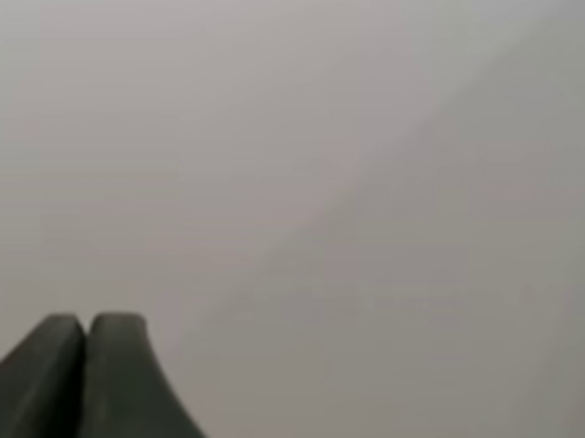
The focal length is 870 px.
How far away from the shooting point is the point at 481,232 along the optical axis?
606 mm

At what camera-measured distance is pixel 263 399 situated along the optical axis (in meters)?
0.61

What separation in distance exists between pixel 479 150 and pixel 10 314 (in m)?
0.33

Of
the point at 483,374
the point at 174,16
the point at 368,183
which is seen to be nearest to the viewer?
the point at 174,16

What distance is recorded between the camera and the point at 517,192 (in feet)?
1.98

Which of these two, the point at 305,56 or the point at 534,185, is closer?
the point at 305,56

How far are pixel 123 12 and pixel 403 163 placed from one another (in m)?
0.21

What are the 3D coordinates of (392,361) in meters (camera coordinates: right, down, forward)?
(0.067, 0.096, 0.617)

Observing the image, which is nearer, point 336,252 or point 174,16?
point 174,16

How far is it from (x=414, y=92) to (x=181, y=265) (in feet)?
0.63

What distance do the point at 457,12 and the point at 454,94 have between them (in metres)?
0.05

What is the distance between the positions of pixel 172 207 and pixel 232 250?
49 mm

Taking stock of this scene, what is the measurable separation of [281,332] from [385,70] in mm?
190

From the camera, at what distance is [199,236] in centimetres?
57.5

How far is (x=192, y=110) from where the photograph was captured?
554 millimetres

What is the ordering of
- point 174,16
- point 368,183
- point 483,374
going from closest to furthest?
point 174,16 < point 368,183 < point 483,374

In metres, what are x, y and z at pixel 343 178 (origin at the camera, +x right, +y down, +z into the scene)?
(0.033, -0.028, 0.582)

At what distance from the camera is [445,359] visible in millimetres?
623

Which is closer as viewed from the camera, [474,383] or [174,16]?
[174,16]

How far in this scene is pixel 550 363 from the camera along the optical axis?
2.085ft

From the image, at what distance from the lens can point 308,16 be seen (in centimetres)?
55.3

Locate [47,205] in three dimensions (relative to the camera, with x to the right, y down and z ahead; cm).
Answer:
(-16.0, -0.9, 55.4)

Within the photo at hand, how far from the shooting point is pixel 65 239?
0.56m
